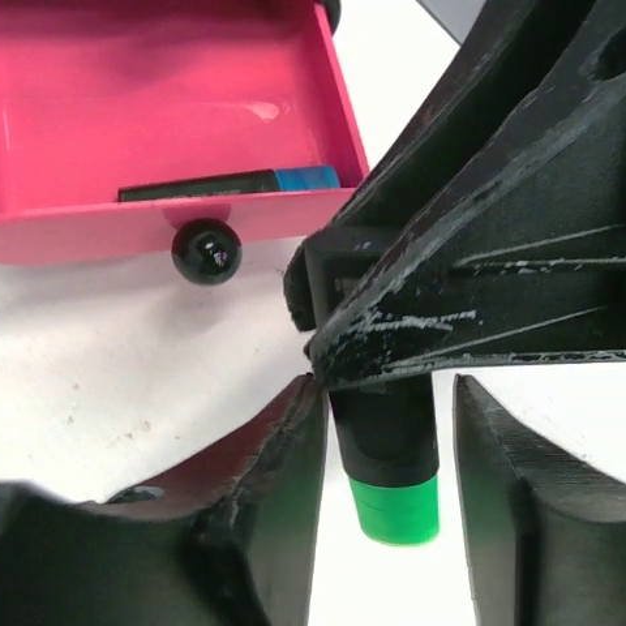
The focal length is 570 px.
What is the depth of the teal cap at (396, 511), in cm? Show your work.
Real size ≈ 2.2 cm
Endpoints: (357, 512), (437, 510)
Apparent size = √((437 - 357)² + (512 - 510)²) = 80 px
Distance from the camera = focal length × real size / apparent size = 570 × 2.2 / 80 = 15.7 cm
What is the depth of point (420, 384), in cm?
13.5
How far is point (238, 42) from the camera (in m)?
0.309
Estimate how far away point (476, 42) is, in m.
0.125
